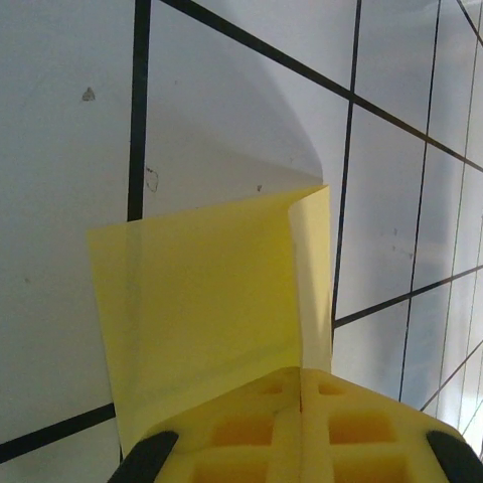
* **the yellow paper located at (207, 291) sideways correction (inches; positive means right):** -1
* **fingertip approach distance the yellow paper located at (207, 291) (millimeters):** 28
